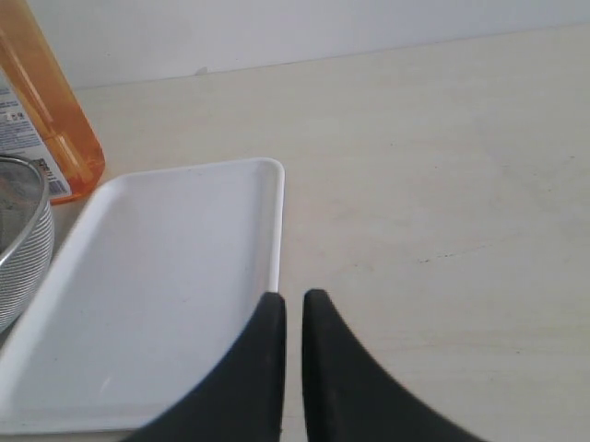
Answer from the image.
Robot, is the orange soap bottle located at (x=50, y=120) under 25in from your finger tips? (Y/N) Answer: Y
